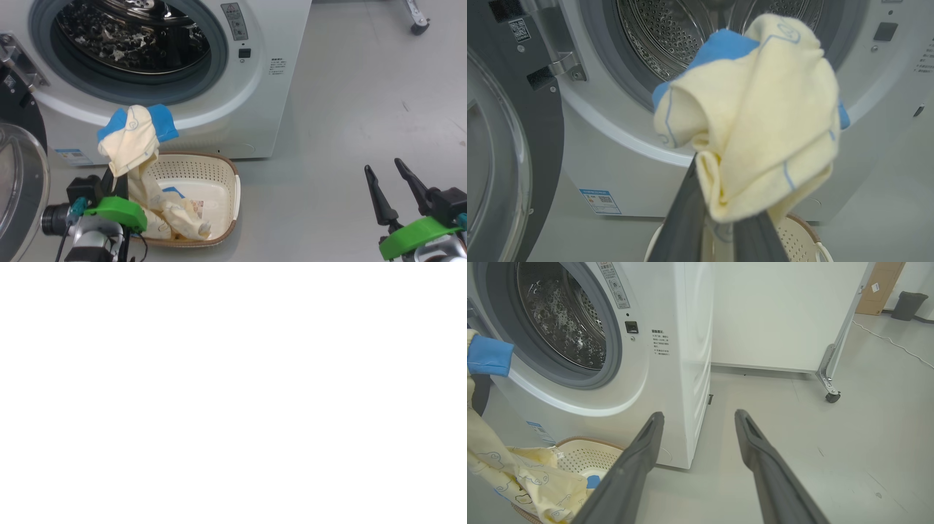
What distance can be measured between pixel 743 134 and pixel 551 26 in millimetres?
296

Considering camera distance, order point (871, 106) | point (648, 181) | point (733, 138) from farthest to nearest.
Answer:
point (648, 181), point (871, 106), point (733, 138)

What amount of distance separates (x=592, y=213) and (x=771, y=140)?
0.65 m

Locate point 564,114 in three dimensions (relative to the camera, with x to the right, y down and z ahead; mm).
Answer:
(-210, -26, 338)

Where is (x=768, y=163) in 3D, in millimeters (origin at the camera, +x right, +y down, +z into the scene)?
(21, 10, 65)

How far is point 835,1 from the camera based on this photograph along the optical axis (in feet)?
0.73

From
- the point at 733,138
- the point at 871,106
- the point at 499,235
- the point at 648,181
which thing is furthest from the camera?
the point at 648,181

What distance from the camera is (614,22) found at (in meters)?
0.27

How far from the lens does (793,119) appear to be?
0.07 metres

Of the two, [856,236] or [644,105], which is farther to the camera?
[856,236]

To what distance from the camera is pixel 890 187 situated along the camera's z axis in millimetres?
599

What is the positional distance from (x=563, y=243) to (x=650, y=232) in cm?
21.0

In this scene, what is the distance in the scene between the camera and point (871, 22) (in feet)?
0.74

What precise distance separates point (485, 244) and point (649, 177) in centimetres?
25.6

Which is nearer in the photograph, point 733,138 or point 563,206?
point 733,138

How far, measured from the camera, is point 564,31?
26.5 cm

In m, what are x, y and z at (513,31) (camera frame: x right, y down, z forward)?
(-0.186, -0.099, 0.208)

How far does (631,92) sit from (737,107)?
0.908ft

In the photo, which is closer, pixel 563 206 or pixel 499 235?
pixel 499 235

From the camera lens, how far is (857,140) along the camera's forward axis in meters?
0.33

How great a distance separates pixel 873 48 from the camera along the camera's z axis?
24.5cm

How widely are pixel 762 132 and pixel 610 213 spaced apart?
0.59 m

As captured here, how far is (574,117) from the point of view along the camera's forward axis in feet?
1.11
